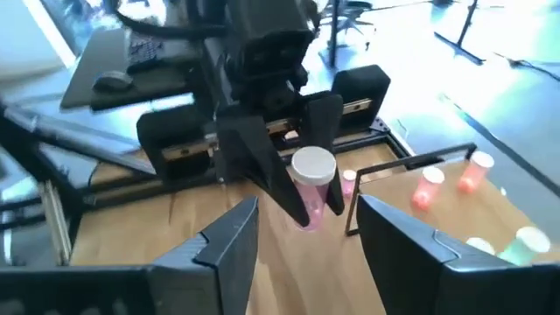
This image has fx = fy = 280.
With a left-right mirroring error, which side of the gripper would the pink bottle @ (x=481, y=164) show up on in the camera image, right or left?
Left
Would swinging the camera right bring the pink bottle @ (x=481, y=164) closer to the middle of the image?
Yes
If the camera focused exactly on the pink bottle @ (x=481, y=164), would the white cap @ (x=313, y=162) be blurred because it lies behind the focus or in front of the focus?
In front of the focus
